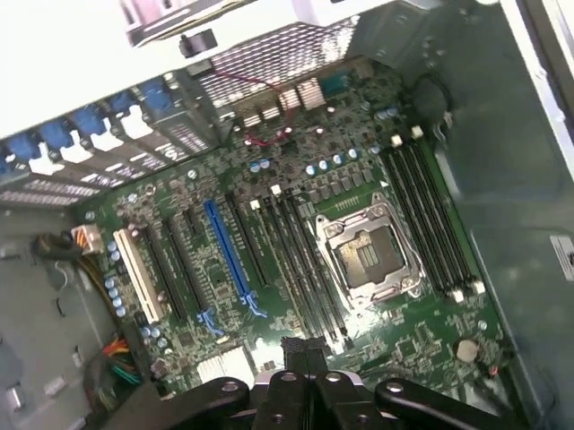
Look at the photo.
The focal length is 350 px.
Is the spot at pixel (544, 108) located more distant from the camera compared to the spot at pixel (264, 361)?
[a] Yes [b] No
b
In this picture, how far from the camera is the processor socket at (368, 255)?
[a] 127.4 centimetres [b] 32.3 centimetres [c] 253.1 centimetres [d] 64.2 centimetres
b
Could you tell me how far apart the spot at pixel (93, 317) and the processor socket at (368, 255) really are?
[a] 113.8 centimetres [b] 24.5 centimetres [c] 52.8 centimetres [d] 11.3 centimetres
b
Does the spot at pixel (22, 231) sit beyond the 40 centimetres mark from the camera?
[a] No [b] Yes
a
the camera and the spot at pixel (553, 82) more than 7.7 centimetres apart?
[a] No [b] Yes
b
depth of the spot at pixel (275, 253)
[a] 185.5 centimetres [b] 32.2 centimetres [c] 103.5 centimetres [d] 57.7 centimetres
b
